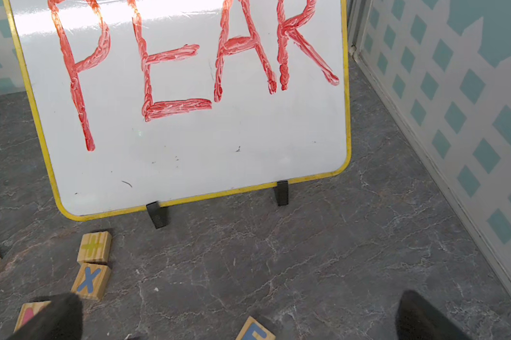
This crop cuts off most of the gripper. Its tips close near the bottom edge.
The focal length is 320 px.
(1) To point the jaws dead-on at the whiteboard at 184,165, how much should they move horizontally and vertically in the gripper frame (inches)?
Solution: Left: 2.6 in; down: 4.5 in.
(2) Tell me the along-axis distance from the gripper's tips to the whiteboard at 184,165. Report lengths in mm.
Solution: 264 mm.
